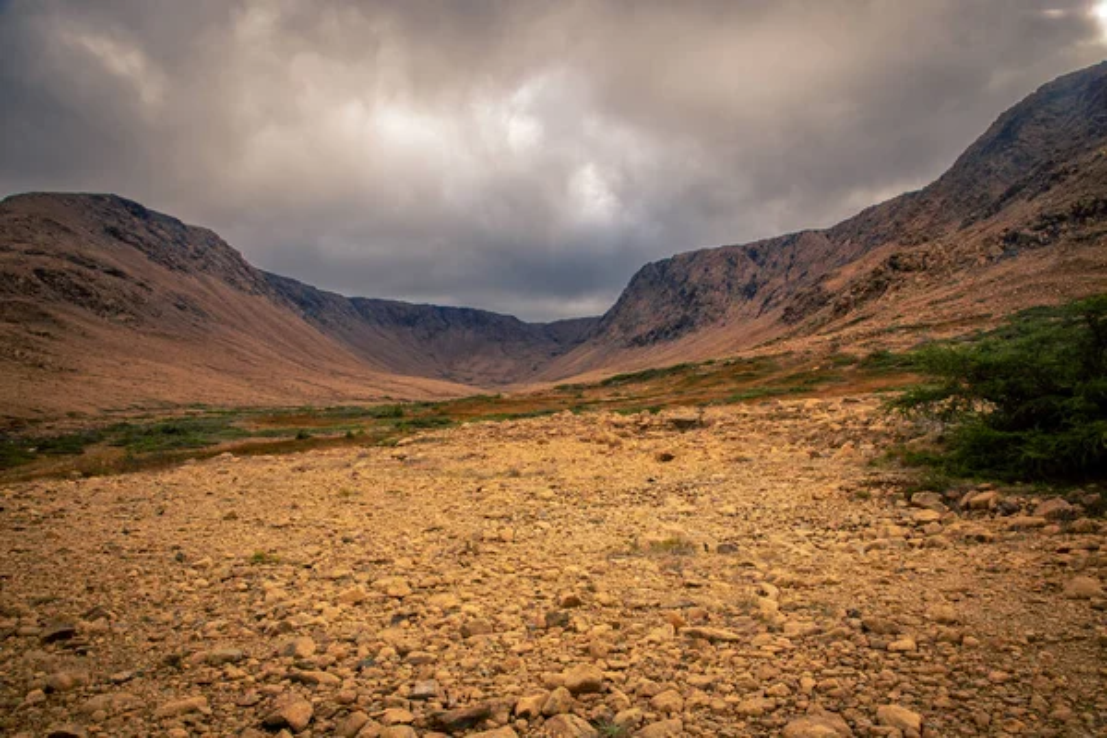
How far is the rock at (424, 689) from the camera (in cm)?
376.0
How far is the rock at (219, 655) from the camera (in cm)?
425.4
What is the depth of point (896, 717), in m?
3.105
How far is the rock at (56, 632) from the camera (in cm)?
471.1
